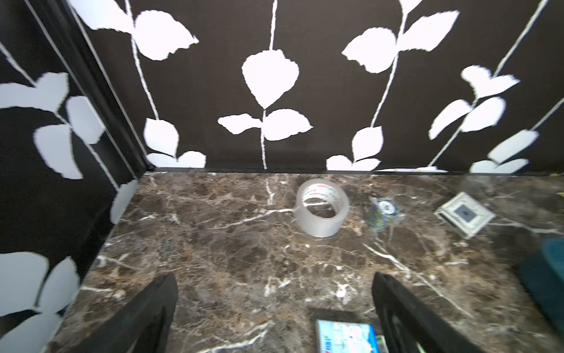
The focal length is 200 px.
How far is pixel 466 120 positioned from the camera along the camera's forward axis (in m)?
0.437

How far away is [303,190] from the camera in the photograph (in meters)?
0.382

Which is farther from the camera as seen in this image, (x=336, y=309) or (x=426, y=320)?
(x=336, y=309)

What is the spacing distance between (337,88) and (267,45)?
0.150 metres

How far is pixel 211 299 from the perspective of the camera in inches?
11.51

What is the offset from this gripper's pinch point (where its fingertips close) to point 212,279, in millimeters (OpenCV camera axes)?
(-102, 108, 216)

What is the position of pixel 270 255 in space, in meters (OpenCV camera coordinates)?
(-0.011, 0.136, 0.341)

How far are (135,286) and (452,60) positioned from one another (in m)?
0.636

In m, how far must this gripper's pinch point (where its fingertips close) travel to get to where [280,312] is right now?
0.237

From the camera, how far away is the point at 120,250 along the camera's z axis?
333mm

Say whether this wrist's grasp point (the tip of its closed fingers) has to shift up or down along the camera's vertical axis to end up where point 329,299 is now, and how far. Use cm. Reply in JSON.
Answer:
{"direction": "down", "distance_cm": 13.2}

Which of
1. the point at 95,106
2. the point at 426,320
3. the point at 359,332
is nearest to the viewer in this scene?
the point at 426,320

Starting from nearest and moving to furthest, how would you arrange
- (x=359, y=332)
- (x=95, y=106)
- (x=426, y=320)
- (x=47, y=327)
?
1. (x=426, y=320)
2. (x=359, y=332)
3. (x=47, y=327)
4. (x=95, y=106)

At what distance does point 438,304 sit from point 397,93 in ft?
1.143

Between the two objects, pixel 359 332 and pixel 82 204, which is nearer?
pixel 359 332

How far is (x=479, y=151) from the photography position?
1.634 ft

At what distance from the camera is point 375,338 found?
0.263 m

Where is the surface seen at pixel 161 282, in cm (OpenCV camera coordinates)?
(-4.9, 4.4, 8.3)

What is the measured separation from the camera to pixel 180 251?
1.107 ft

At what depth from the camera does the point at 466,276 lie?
333 mm

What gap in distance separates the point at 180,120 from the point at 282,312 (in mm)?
380

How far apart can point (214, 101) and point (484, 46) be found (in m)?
0.488

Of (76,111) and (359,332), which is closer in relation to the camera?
(359,332)

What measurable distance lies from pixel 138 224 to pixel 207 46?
320mm

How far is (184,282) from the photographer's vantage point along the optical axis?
1.001 ft

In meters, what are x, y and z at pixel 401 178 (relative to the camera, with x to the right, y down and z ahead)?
(0.306, 0.016, 0.486)

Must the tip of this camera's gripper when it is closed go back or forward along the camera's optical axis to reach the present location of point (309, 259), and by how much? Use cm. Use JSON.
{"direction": "forward", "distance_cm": 24.4}
